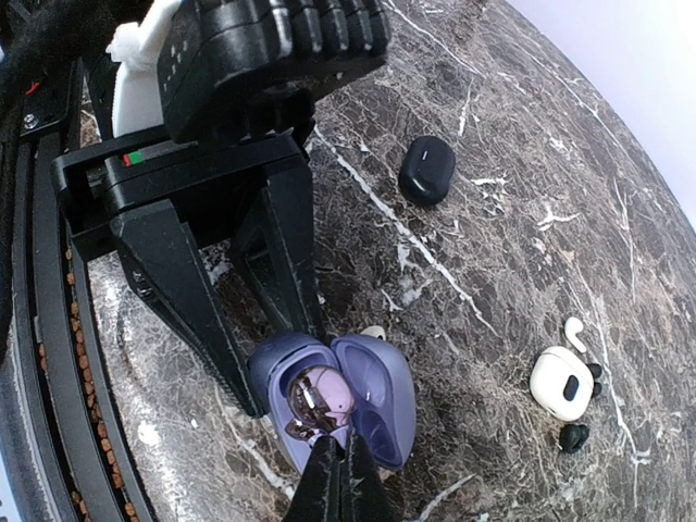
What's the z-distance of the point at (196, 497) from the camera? 16 cm.
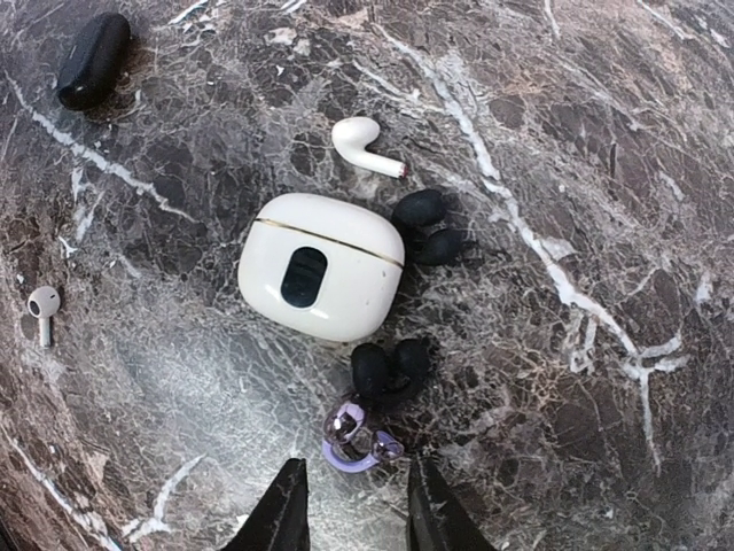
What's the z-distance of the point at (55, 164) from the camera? 17 cm.
